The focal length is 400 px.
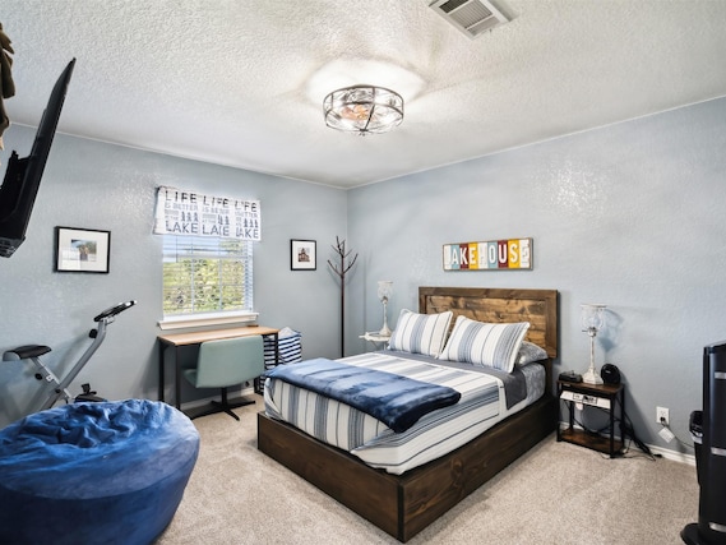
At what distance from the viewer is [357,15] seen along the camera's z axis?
1.88 metres

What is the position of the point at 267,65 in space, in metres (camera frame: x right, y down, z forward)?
(-0.55, -1.20, 2.31)

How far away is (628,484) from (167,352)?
3.96 m

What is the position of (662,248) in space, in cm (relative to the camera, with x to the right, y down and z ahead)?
(223, -18, 294)

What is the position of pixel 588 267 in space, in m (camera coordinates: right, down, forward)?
(1.89, -0.04, 3.31)

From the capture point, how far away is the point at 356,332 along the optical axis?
543 cm

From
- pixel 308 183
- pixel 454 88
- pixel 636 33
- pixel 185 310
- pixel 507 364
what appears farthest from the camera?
pixel 308 183

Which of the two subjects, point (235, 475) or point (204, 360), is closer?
point (235, 475)

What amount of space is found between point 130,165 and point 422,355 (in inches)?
129

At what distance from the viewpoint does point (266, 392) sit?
307 cm

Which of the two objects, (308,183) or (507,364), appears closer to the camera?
(507,364)

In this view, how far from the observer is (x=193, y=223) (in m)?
4.10

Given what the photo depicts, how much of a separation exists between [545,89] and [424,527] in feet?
9.03

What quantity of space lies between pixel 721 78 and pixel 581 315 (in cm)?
184

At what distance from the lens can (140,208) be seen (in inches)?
151

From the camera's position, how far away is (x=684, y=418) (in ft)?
9.36

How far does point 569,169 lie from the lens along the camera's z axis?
3.41 meters

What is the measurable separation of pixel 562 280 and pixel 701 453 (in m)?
1.63

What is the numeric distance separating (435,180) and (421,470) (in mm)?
3150

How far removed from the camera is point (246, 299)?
464 centimetres

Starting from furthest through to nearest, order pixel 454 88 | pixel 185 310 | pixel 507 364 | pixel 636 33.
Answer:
pixel 185 310 → pixel 507 364 → pixel 454 88 → pixel 636 33

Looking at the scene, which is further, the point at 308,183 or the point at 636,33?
the point at 308,183

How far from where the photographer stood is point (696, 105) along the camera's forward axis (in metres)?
2.80
